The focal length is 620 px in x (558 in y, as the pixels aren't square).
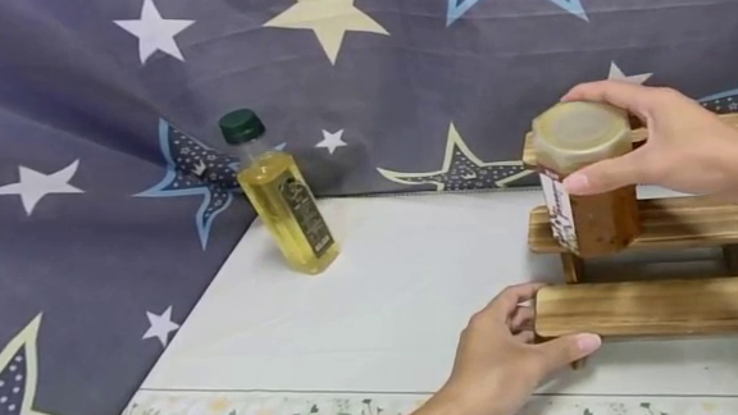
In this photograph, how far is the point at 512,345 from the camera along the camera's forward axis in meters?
0.435

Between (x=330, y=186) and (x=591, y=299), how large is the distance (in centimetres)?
37.3

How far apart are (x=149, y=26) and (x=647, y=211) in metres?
0.462

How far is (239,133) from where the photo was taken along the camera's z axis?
0.582 m

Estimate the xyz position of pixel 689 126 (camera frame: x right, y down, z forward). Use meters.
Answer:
(0.179, -0.049, 0.319)

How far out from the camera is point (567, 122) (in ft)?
1.286

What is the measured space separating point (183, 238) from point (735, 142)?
1.875 ft

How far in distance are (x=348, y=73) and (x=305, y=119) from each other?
0.264 feet

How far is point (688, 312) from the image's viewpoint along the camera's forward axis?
0.432 m

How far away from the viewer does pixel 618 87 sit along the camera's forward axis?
37.6 cm

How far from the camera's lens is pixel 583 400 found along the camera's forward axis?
467 millimetres

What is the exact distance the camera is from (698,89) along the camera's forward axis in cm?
52.4

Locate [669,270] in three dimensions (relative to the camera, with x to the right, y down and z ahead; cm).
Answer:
(26.8, 6.7, 52.5)

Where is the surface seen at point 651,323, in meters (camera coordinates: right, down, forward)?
(0.207, 0.098, 0.437)

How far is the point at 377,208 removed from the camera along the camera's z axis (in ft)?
2.446

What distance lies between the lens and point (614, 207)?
0.405 meters
